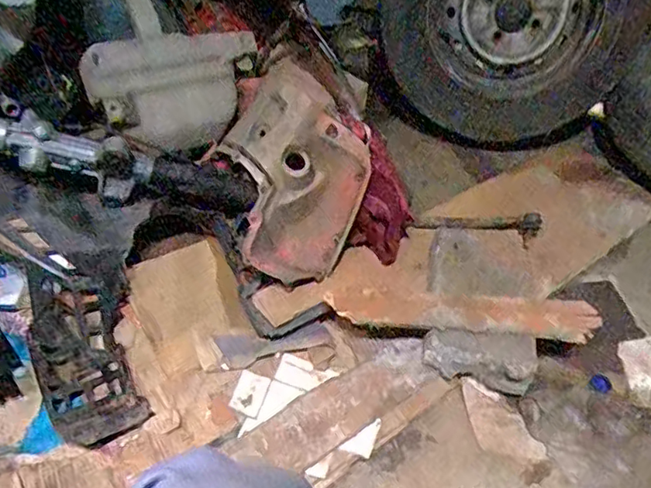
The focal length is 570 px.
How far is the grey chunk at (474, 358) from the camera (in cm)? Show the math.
Endpoints: (423, 352), (538, 367)
True span ≈ 17.3 cm
Span in the image = √((538 - 423)² + (367 - 352)²) = 116 px
Distance = focal length × true span / span in the image = 570 × 17.3 / 116 = 85.0 cm
